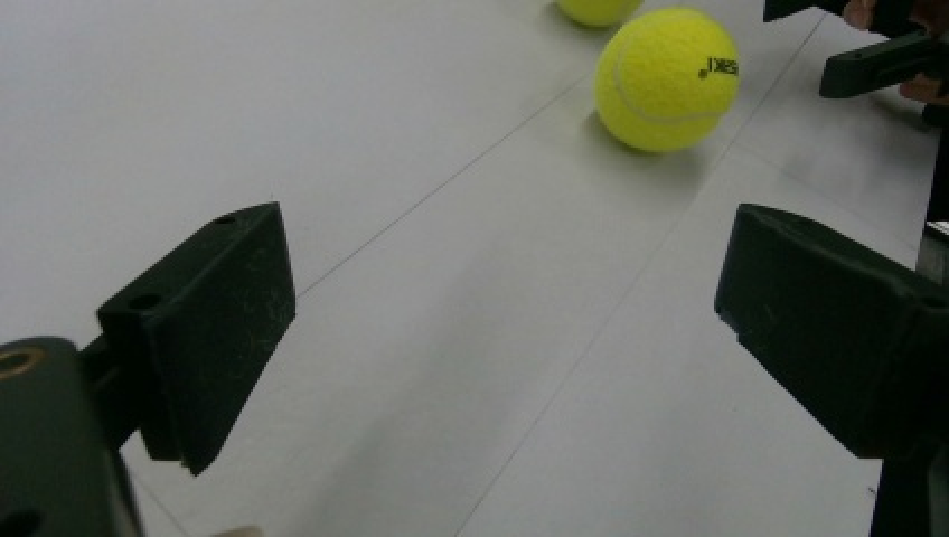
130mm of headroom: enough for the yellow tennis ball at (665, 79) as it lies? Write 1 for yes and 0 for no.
1
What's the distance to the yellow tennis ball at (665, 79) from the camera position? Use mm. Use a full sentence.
From the lens, the yellow tennis ball at (665, 79) is about 211mm away.
